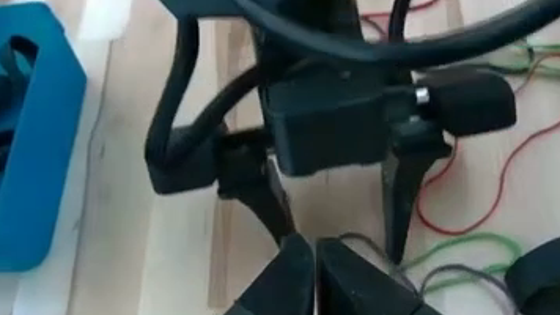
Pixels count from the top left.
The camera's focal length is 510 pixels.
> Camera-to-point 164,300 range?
Approx. 12.3 inches
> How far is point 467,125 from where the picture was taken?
Approx. 9.8 inches
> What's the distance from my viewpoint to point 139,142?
Approx. 14.5 inches
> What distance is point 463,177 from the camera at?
Approx. 12.5 inches
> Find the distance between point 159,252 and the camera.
Approx. 12.8 inches
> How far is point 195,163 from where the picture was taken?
Approx. 10.1 inches
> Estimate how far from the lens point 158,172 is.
Approx. 10.1 inches
